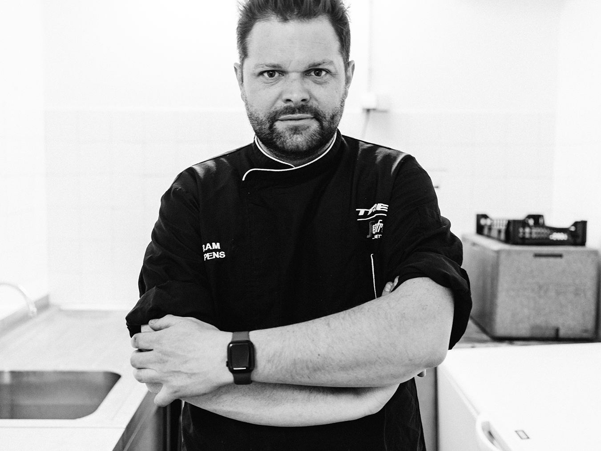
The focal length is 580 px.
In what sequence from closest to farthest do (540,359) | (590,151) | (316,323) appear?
(316,323) → (540,359) → (590,151)

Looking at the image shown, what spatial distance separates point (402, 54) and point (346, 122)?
0.38 m

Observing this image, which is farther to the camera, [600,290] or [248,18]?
[600,290]

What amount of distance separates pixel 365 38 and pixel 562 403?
1.63 meters

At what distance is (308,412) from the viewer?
0.94 m

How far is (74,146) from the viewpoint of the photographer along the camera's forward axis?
2443 mm

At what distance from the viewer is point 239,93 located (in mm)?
2446

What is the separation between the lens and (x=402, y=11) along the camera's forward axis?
2.44 m

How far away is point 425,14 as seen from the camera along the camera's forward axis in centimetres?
244

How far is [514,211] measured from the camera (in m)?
2.49

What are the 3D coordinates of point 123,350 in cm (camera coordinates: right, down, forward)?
(-60, 43, 197)

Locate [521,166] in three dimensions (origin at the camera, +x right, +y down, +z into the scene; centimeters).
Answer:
(95, -25, 247)

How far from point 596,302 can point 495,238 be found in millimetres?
411

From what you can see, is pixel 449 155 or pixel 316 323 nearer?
pixel 316 323

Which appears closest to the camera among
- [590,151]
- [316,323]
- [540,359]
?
[316,323]

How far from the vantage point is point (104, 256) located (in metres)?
2.49

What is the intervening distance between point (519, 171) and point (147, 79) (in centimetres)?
163

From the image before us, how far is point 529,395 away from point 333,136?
0.91 meters

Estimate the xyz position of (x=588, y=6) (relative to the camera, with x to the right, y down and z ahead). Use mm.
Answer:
(1091, -828, 2169)

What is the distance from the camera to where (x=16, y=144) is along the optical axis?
7.25 ft

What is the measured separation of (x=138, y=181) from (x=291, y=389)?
171cm

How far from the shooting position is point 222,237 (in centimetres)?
109

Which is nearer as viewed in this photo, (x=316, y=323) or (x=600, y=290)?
(x=316, y=323)
